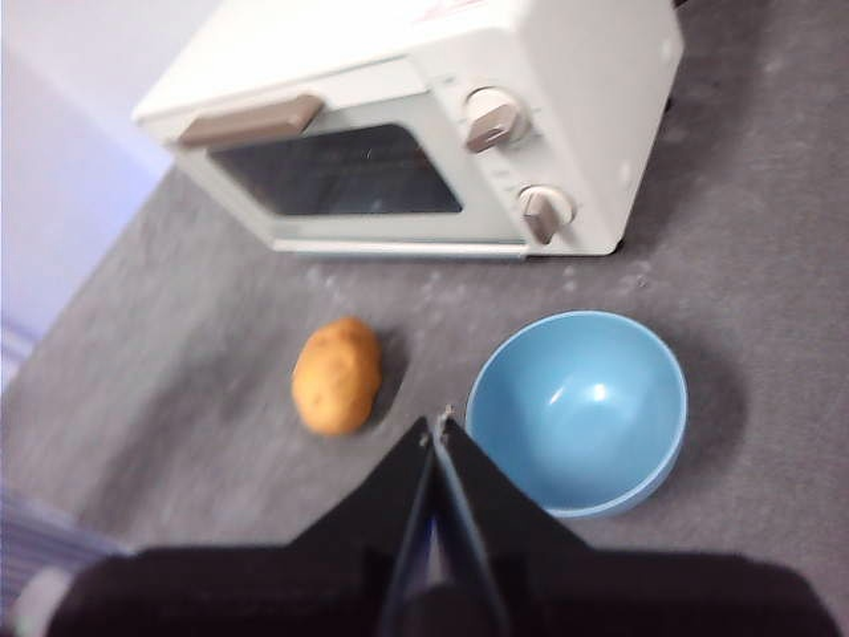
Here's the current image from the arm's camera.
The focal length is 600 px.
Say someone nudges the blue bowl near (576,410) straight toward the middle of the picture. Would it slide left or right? Left
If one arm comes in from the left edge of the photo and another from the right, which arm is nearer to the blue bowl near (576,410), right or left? Right
